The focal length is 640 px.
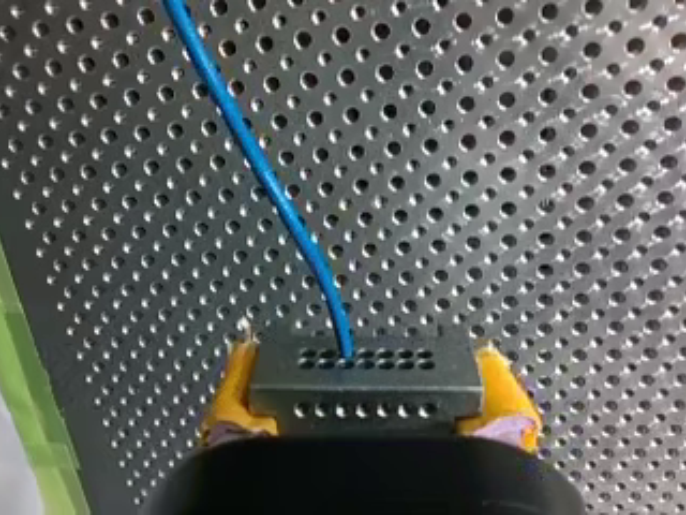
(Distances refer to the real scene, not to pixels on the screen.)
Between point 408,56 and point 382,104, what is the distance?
0.089 feet

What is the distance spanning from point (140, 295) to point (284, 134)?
149 millimetres

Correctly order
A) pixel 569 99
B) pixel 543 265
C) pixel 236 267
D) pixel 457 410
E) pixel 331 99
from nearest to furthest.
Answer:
pixel 457 410, pixel 569 99, pixel 331 99, pixel 543 265, pixel 236 267

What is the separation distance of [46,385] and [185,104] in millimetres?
246

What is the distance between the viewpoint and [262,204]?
37.8 centimetres

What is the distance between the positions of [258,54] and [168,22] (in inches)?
1.92

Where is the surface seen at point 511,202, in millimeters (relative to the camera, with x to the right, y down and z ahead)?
(93, -30, 356)

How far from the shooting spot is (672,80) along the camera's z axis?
0.318 metres

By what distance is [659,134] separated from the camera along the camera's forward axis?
0.327m

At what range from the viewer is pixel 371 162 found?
357 millimetres

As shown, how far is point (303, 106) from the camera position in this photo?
1.142 feet

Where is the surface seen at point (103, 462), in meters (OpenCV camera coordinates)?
(-0.184, 0.158, 0.500)

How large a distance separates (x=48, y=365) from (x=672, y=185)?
1.369ft

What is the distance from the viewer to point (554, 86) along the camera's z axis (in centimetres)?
32.5

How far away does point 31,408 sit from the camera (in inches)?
19.11

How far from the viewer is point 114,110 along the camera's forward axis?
0.365 metres

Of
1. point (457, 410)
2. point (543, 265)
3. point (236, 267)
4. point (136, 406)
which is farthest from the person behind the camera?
point (136, 406)

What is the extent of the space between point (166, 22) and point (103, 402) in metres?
0.274

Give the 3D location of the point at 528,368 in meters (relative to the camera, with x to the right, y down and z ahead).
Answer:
(0.118, 0.070, 0.406)

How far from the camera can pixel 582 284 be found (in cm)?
37.1

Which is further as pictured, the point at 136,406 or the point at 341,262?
the point at 136,406

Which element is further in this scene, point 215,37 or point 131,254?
point 131,254
